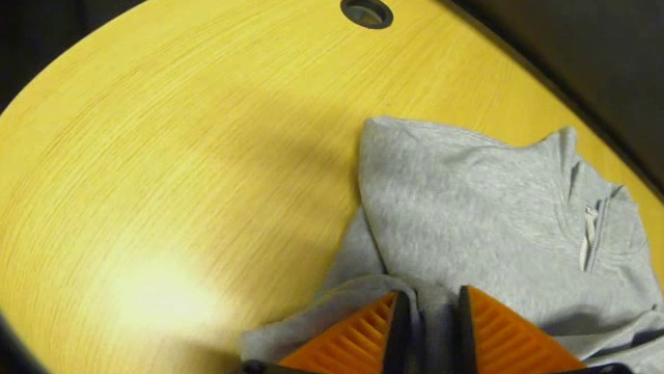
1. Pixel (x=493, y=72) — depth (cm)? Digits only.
28.4
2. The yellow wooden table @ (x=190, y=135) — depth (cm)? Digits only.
18.0
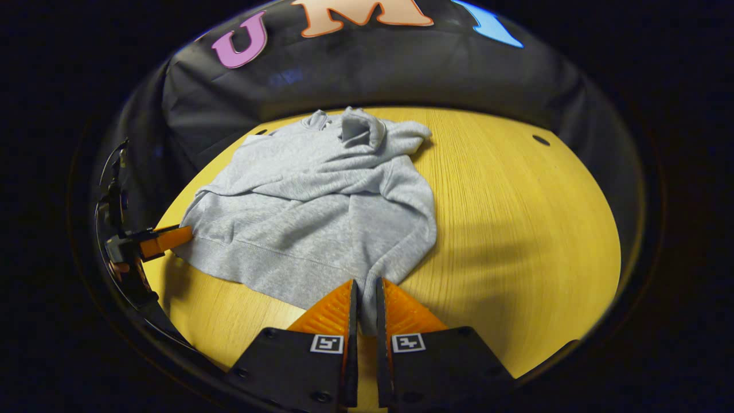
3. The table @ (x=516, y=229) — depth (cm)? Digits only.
15.7
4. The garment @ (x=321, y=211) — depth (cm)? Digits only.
19.1
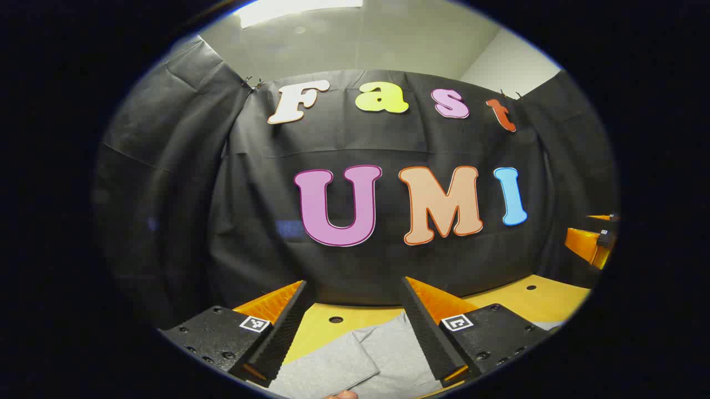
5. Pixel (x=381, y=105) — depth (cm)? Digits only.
70.0
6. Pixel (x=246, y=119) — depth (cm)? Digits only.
68.5
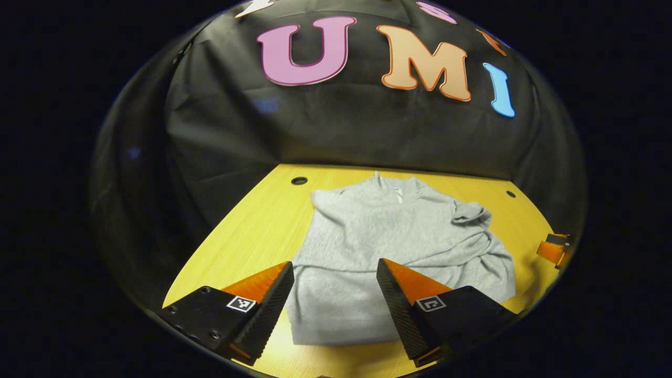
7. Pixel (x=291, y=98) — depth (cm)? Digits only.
42.7
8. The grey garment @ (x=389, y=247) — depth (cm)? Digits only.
25.2
